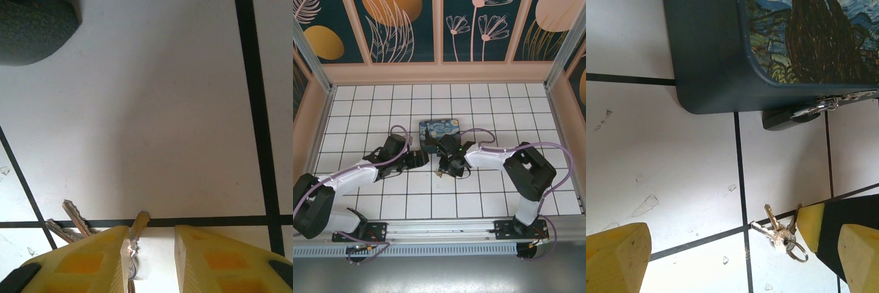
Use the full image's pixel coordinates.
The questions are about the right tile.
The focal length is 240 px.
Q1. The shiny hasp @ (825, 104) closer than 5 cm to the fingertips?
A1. no

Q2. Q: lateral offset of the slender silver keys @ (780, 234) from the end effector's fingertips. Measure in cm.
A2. right 2.9 cm

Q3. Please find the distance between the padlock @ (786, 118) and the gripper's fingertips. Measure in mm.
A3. 90 mm

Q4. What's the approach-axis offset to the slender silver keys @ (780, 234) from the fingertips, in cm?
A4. 7.0 cm

